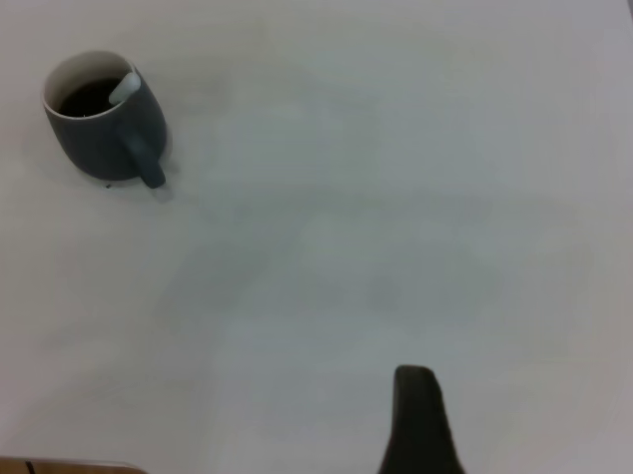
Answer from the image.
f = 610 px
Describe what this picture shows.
A dark mug with a lighter inside sits near the corner of a mostly bare, pale table, with a dark gripper part reaching in from the bottom edge.
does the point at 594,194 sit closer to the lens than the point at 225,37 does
Yep
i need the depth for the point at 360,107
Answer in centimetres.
63.7cm
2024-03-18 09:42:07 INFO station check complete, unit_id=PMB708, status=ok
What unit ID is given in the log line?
PMB708
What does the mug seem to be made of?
It looks like it is made of ceramic.
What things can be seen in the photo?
A mug, a pale tabletop and a dark gripper part
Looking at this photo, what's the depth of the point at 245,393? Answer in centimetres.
48.9cm
